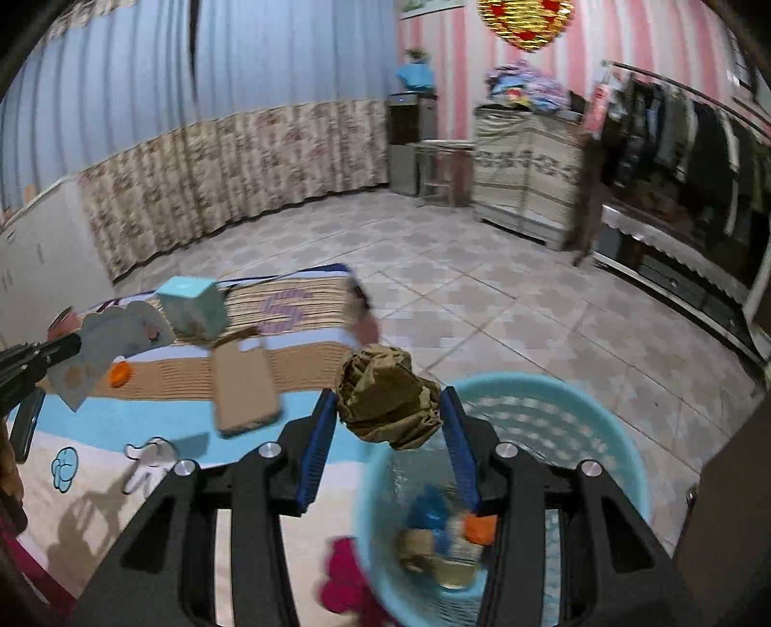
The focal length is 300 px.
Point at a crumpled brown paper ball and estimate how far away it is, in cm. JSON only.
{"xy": [388, 398], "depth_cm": 11.1}
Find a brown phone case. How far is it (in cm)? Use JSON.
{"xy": [244, 391], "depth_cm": 27.7}
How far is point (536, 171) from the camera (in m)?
1.51
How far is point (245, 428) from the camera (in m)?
0.24
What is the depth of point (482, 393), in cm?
26.5
